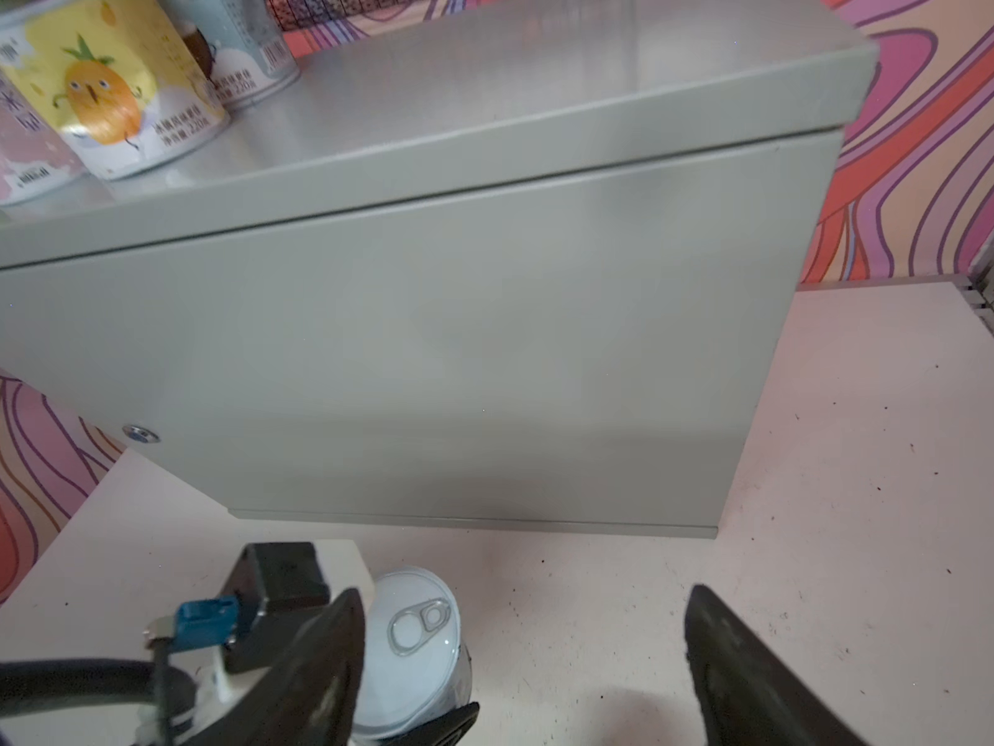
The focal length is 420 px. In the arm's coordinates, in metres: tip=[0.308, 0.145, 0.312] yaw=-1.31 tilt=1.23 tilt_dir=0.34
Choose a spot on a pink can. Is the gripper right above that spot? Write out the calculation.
Pink can: pixel (22, 166)
Spot straight below the gripper: (602, 735)
Gap right in the picture ~ -0.250 m
Gap up in the picture ~ 0.201 m
Picture right, in the arm's axes = (cos(yaw), sin(yaw)) = (cos(-1.31), sin(-1.31)) = (0.258, -0.966)
Picture up, in the arm's axes = (-sin(yaw), cos(yaw)) = (0.966, 0.258)
Move = gap right * picture right + gap up * picture up = -0.250 * (0.258, -0.966) + 0.201 * (0.966, 0.258) = (0.130, 0.293) m
New position = tip + move = (0.308, 0.145) + (0.130, 0.293) = (0.438, 0.438) m
Distance to move = sqrt(0.130**2 + 0.293**2) = 0.321 m
Lined up (within 0.02 m)? 0.321 >= 0.02, so no
